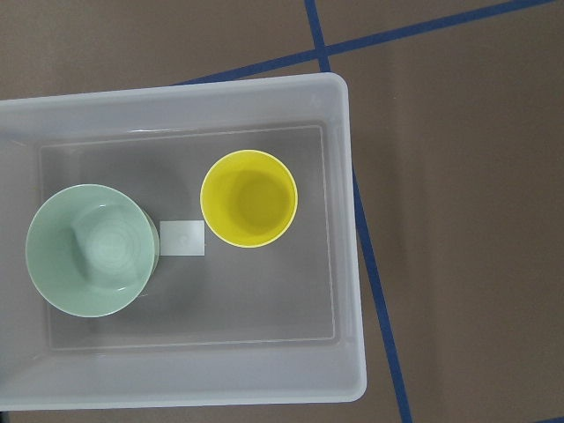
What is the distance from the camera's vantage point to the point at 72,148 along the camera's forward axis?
16.25 inches

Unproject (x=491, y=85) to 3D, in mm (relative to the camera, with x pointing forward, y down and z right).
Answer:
(386, -122, 197)

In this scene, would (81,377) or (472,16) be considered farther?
(472,16)

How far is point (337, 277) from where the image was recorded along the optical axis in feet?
1.289

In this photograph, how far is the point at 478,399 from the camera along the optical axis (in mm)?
383

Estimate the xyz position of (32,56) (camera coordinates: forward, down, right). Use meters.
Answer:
(0.419, -0.161, -0.257)

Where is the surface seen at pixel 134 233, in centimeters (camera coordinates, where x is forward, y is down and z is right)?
(40.5, 2.0, -14.6)

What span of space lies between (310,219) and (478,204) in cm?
15.9

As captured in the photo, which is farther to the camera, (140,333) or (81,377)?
(140,333)

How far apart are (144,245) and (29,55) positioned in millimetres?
231

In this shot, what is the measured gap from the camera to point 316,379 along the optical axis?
0.328 metres

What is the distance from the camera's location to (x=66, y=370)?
38.1cm

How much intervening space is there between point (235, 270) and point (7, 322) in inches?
8.30

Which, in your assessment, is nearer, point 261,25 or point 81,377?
point 81,377

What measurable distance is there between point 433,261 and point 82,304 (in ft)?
1.080

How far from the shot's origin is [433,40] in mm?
390

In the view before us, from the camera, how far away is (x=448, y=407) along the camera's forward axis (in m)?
0.385

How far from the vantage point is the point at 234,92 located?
315mm

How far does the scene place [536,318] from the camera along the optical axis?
1.249ft

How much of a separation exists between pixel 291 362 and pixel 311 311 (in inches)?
2.07

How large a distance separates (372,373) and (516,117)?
277 millimetres
